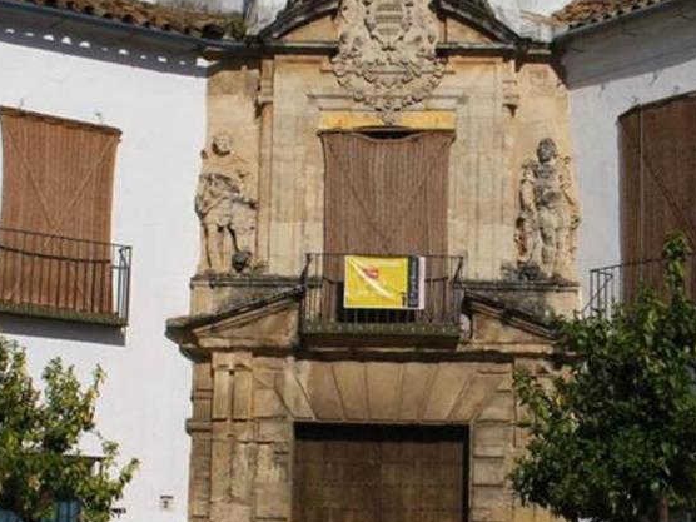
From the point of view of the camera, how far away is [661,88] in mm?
16215

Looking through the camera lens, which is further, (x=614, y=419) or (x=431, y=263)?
(x=431, y=263)

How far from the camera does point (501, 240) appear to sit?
16.7 m

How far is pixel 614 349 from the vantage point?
9.52m

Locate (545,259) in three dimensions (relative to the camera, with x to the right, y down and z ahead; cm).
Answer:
(200, -1, 1655)

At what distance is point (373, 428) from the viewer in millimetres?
16385

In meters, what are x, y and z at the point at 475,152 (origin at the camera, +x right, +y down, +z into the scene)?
(1.30, -1.11, 16.80)

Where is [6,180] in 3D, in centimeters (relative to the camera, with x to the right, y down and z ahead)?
(-329, -77, 1588)

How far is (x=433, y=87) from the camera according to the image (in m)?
17.0

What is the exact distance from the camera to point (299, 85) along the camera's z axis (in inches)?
673

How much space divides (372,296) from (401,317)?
0.38 meters

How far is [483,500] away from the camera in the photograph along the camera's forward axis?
16.0 metres

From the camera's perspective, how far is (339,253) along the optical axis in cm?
1664

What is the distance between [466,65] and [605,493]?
27.0 ft

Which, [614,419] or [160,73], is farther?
[160,73]

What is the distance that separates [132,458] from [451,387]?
322cm

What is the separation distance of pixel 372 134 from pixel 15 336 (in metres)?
4.19

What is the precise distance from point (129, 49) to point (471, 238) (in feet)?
13.2

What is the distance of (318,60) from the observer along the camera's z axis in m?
17.1

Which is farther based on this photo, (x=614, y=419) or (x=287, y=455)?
(x=287, y=455)

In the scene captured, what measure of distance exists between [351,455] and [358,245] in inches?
83.5
